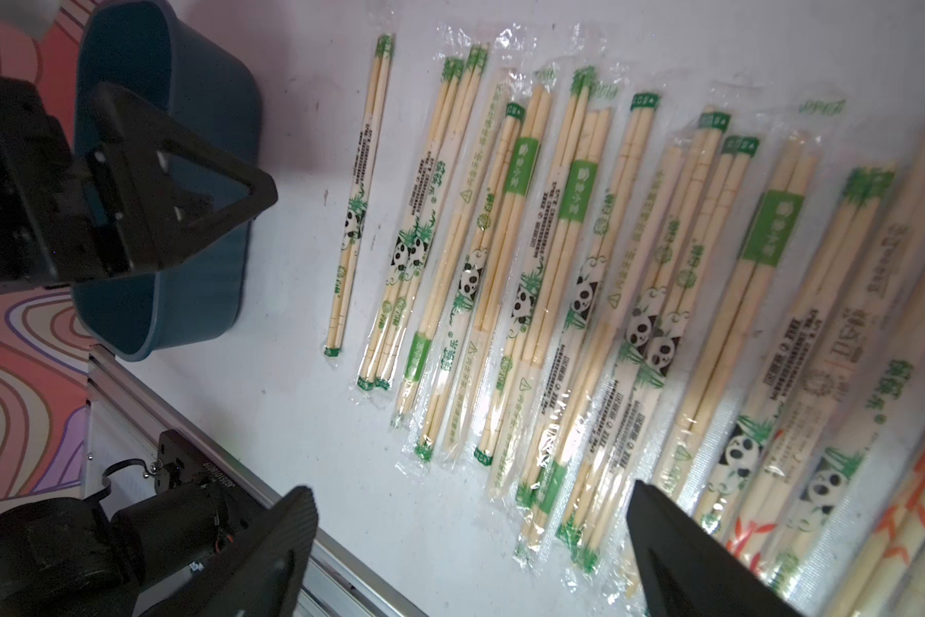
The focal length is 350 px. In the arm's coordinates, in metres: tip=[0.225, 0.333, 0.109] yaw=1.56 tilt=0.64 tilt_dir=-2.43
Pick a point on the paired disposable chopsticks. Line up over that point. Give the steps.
Paired disposable chopsticks: pixel (560, 267)
Where the gripper would land: (562, 412)
Offset right in the picture ~ -0.001 m
Offset up in the picture ~ 0.071 m
Picture right, in the arm's axes = (cos(yaw), sin(yaw)) = (cos(1.56), sin(1.56)) = (0.011, 1.000)
Picture up, in the arm's axes = (-sin(yaw), cos(yaw)) = (-1.000, 0.011)
Move = offset right * picture right + offset up * picture up = -0.001 * (0.011, 1.000) + 0.071 * (-1.000, 0.011) = (-0.071, 0.000) m
Goal = tip + move = (0.225, 0.333) + (-0.071, 0.000) = (0.154, 0.333) m
Length of the move = sqrt((-0.071)**2 + 0.000**2) = 0.071 m
Lined up already (within 0.02 m)? 0.071 >= 0.02, so no
